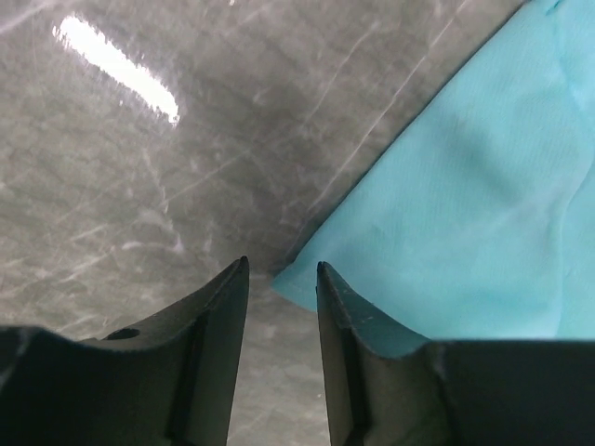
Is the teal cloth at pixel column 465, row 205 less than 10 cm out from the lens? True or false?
False.
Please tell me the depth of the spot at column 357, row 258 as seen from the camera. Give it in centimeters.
16.5
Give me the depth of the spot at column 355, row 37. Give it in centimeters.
12.1
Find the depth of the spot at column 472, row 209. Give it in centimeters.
16.1
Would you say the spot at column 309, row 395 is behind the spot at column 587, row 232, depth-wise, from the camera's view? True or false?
True.
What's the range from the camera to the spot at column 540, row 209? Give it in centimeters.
16.7
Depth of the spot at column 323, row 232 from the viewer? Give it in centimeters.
15.6
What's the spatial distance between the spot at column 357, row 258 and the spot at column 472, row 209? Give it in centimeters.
5.6
